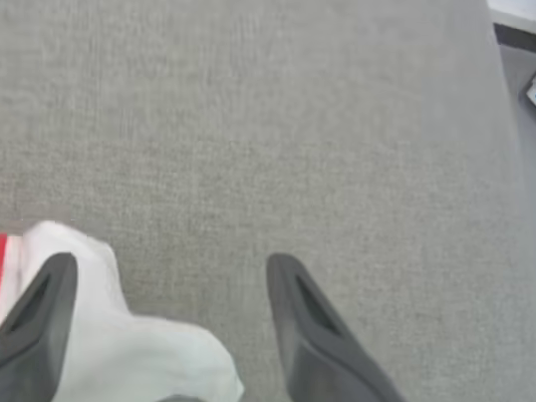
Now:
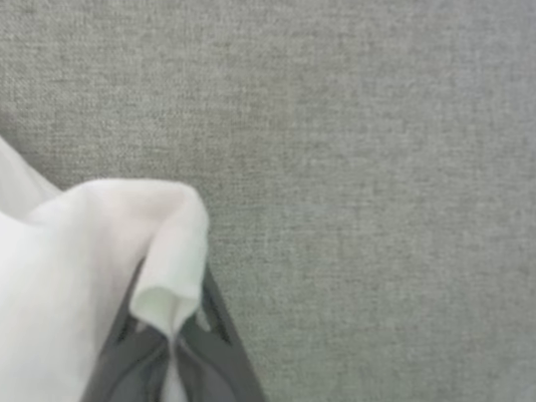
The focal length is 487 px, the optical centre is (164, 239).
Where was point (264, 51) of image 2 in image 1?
[176, 147]
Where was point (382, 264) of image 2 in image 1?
[258, 307]
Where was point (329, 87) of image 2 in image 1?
[221, 176]
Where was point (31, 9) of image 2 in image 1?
[8, 100]
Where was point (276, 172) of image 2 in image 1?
[181, 232]
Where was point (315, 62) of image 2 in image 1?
[211, 158]
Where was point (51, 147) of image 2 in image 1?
[12, 198]
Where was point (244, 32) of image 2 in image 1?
[162, 133]
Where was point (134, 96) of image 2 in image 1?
[79, 168]
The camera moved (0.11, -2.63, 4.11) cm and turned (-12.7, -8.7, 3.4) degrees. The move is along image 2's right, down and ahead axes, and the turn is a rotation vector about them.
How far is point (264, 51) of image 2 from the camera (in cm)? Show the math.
Match in image 1: (176, 147)
Lens distortion: small
Without the rotation = (176, 147) rotated by (12.7, 8.7, -3.4) degrees = (245, 23)
Shift in y = 23 - 51 = -28 px
Pixels from centre = 23 - 239 = -216 px
Depth = (focal length * move down - pixels from centre * move ahead) / shift = (487 * (-2.63) - (-216) * 4.11) / (-28) = (-1280.81 - (-887.76)) / (-28) = -393.05 / (-28) = 14.0 cm
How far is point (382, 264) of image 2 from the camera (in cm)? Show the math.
Match in image 1: (258, 307)
Lens distortion: small
Without the rotation = (258, 307) rotated by (12.7, 8.7, -3.4) degrees = (338, 191)
Shift in y = 191 - 264 = -73 px
Pixels from centre = 191 - 239 = -48 px
Depth = (focal length * move down - pixels from centre * move ahead) / shift = (487 * (-2.63) - (-48) * 4.11) / (-73) = (-1280.81 - (-197.28)) / (-73) = -1083.53 / (-73) = 14.8 cm
